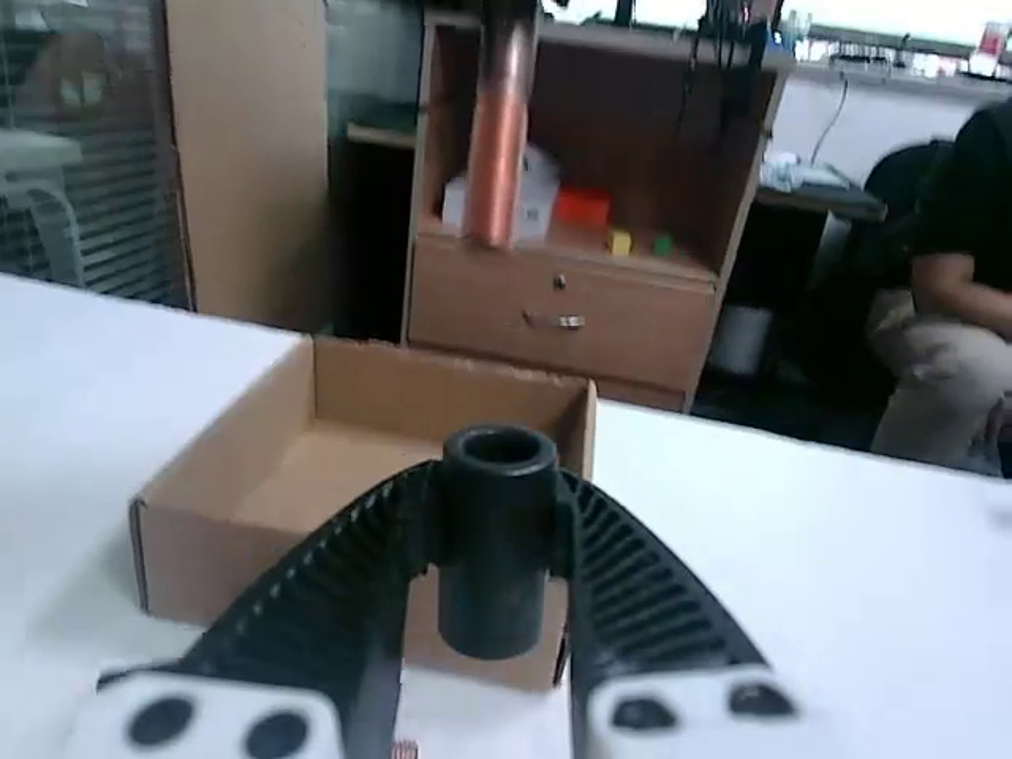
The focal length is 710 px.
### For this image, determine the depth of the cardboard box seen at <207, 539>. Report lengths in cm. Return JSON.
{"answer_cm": 23}

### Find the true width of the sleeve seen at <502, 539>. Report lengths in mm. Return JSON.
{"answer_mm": 20}

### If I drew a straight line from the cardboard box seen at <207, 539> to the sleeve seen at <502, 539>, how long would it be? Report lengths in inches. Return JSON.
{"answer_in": 6}

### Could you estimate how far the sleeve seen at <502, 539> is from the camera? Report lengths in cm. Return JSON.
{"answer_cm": 12}

